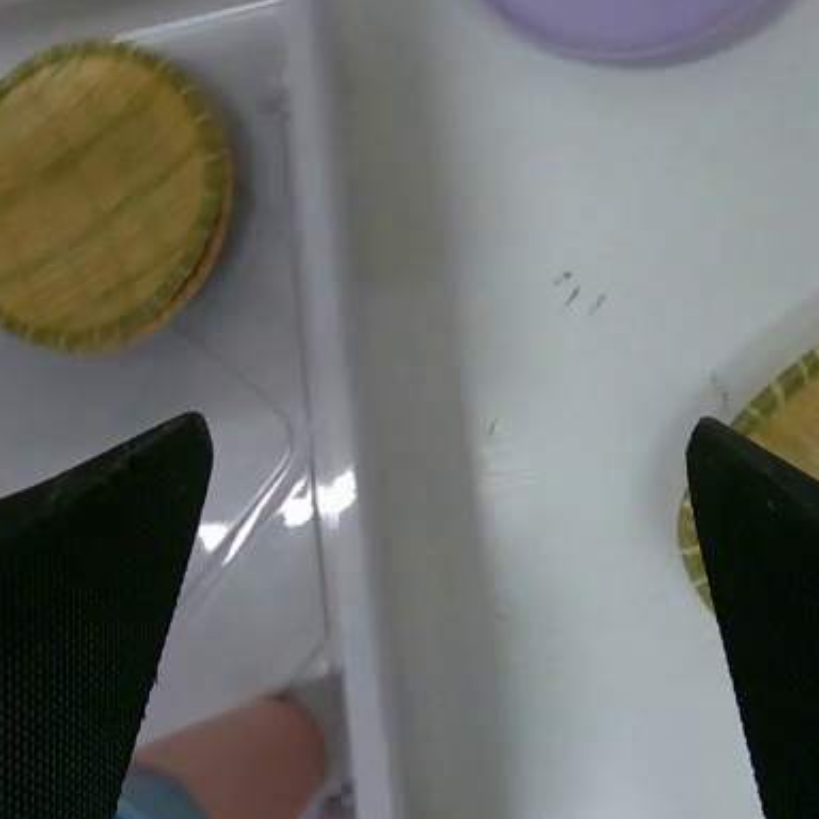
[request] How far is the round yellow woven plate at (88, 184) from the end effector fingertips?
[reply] roughly 412 millimeters
